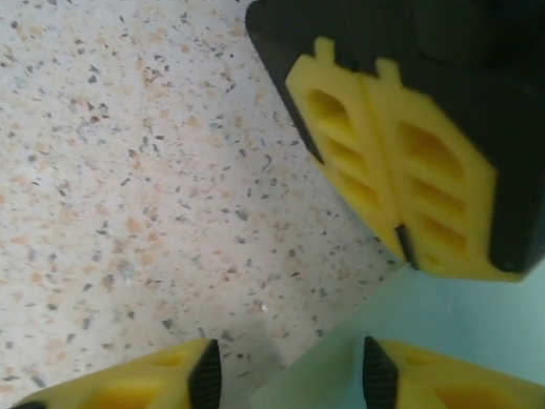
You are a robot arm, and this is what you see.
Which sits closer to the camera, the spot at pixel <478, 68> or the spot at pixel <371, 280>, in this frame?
spot at pixel <478, 68>
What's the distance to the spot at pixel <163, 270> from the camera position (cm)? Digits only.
12.4
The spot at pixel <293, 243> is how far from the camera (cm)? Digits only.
13.5
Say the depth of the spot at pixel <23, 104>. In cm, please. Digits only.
12.3
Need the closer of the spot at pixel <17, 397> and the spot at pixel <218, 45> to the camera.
spot at pixel <17, 397>
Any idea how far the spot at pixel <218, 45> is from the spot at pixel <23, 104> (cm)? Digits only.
6.3
